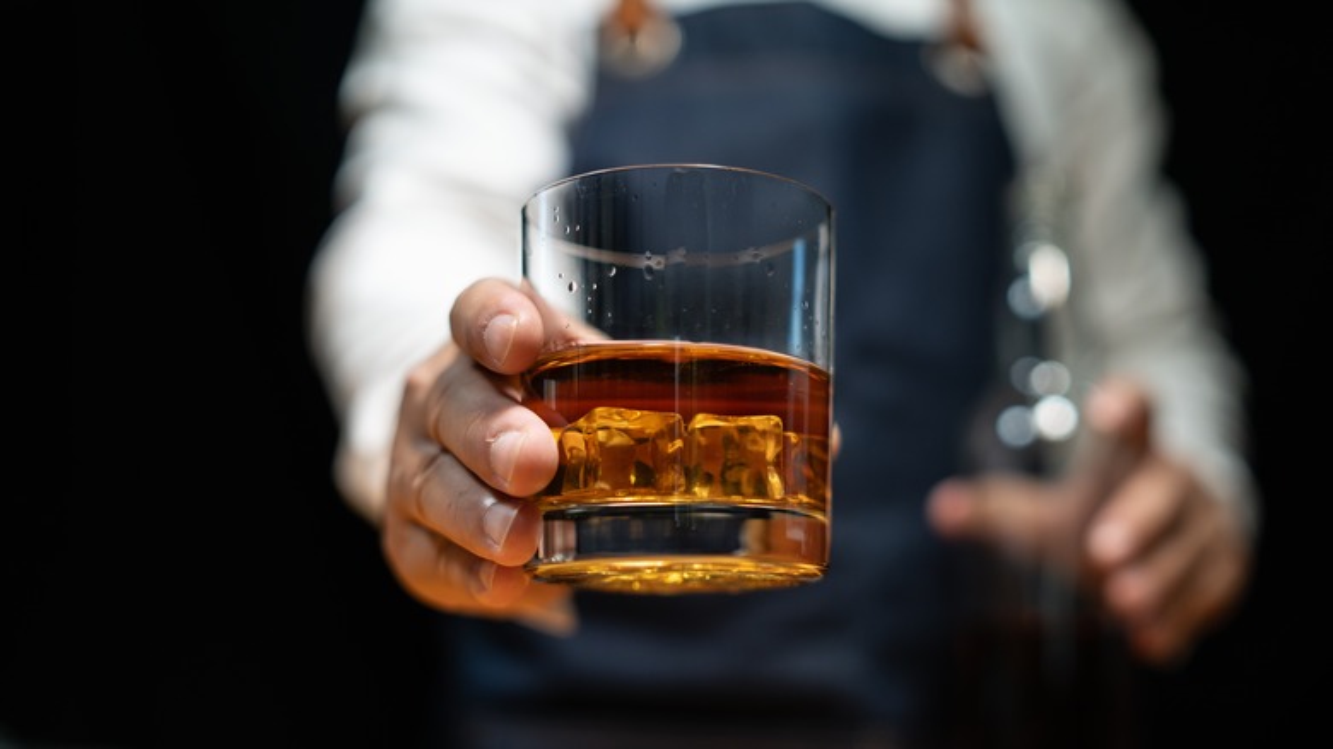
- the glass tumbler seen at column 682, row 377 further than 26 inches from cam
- No
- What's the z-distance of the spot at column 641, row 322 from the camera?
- The spot at column 641, row 322 sits about 51.3 centimeters away.
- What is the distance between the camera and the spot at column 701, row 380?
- 51.3 centimeters, roughly.
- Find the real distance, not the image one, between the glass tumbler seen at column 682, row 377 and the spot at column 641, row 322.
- They're about 1.7 centimeters apart.
